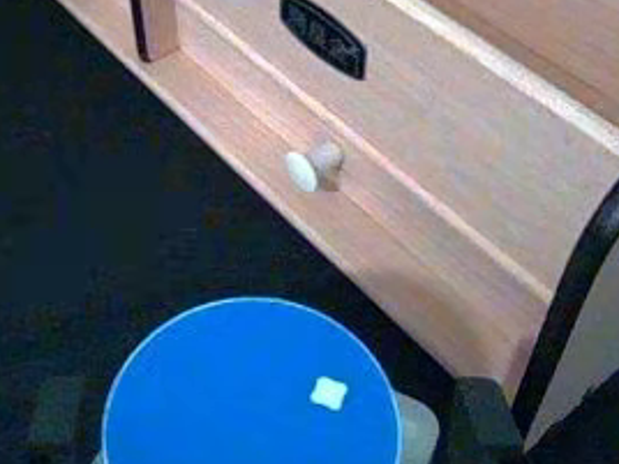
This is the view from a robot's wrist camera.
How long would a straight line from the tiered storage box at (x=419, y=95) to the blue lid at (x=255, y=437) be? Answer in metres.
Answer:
approx 0.081 m
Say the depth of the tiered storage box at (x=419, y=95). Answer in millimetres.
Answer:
Around 198 mm.
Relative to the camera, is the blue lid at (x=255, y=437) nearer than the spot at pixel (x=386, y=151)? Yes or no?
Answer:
yes
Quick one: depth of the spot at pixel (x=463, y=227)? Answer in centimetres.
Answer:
20.9 cm or so.
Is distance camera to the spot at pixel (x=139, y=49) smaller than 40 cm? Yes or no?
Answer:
yes
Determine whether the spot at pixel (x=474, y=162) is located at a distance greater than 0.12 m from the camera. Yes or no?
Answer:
yes
